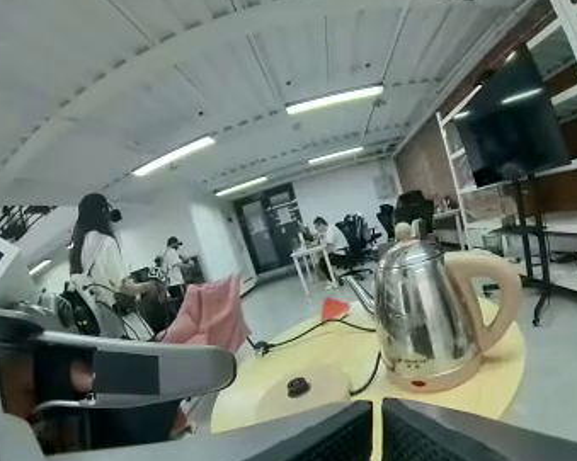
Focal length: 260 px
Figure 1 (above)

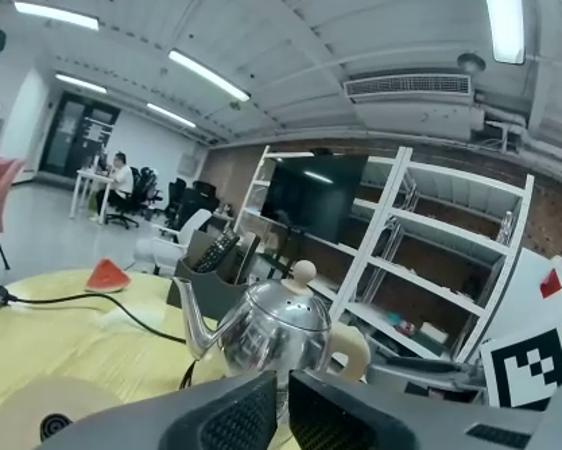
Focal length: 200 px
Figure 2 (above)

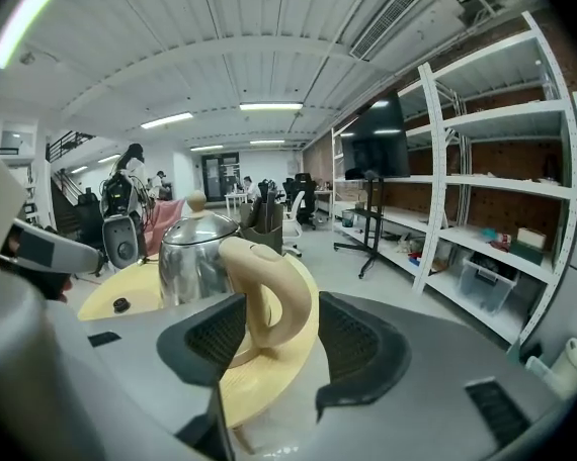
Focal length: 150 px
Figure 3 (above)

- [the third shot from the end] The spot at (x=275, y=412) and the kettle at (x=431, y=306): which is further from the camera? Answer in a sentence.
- The spot at (x=275, y=412) is further away.
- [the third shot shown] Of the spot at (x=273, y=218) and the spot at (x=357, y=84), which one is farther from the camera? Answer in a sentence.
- I'd go with the spot at (x=357, y=84).
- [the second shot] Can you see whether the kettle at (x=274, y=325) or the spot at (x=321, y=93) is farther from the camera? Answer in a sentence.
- That's the spot at (x=321, y=93).
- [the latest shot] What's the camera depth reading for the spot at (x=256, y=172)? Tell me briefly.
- Around 4.87 m.
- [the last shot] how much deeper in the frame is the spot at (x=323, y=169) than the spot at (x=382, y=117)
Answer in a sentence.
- The spot at (x=323, y=169) is 3.50 m farther back.
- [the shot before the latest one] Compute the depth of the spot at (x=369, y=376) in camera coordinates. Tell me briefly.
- Estimated at 0.16 m.
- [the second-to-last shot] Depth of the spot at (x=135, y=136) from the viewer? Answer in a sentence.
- The depth is 4.63 m.
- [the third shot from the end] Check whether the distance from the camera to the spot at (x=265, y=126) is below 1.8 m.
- no
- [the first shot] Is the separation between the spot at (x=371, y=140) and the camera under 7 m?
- yes
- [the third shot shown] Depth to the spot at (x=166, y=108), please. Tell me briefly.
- 2.09 m or so.
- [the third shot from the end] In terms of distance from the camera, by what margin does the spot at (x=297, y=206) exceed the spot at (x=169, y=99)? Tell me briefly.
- Roughly 2.76 m farther from the camera.
